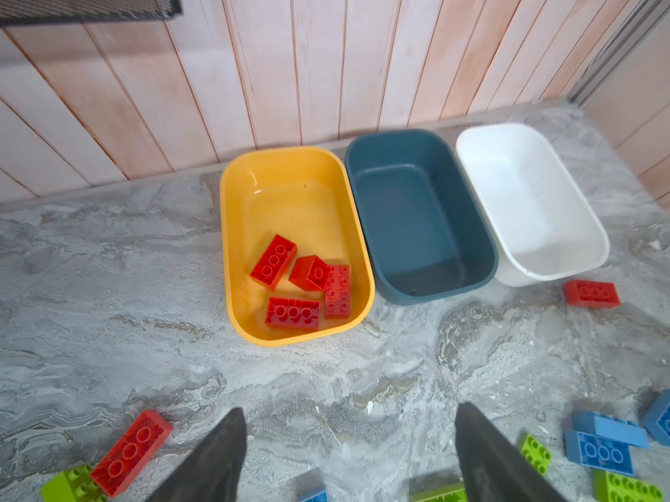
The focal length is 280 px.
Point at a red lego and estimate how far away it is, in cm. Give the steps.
Pixel: (145, 436)
Edges: (117, 441), (145, 464)
Span in the image = sqrt((145 - 117)^2 + (464 - 441)^2) = 36 px
True span ≈ 3.6 cm
Depth = focal length * true span / span in the image = 280 * 3.6 / 36 = 28.0 cm
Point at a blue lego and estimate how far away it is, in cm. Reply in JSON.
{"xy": [591, 422], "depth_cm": 32.9}
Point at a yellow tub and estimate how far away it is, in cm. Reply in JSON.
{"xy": [284, 189], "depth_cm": 42.9}
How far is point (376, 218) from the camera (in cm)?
42.8
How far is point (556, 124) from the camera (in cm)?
56.3
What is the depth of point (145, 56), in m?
0.32
